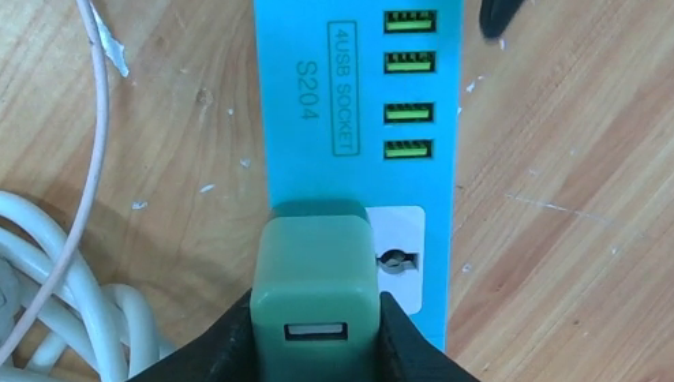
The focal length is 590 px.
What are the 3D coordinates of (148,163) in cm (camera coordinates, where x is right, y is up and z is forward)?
(-5.6, 0.8, 17.6)

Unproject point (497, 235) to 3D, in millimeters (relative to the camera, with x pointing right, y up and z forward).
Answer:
(56, -16, 203)

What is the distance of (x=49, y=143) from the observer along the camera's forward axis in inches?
6.69

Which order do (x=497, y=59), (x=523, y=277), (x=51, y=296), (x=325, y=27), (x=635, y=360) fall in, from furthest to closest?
(x=635, y=360) → (x=523, y=277) → (x=497, y=59) → (x=51, y=296) → (x=325, y=27)

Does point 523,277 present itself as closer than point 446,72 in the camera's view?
No

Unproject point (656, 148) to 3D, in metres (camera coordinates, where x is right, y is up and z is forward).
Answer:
(0.110, 0.015, 0.200)

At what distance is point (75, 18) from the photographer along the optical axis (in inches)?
6.31

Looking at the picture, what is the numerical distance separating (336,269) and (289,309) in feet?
0.04

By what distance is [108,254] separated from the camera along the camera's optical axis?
184mm

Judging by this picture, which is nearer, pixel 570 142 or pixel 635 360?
pixel 570 142

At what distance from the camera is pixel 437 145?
0.487 feet

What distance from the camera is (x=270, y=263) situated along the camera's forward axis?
0.12 metres

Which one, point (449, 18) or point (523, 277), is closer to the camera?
point (449, 18)

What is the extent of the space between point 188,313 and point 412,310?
7.8 centimetres

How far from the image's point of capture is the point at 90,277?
0.16 metres

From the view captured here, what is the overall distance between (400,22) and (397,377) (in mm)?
85

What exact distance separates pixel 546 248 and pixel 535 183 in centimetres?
2.6

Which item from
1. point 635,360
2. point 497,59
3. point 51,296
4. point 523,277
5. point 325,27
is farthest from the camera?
point 635,360

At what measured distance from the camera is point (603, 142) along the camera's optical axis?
0.645ft

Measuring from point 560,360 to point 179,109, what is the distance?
17.0cm

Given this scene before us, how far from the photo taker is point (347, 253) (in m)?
0.12

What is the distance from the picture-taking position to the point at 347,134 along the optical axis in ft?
0.48

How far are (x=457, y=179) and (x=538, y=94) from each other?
0.04 m
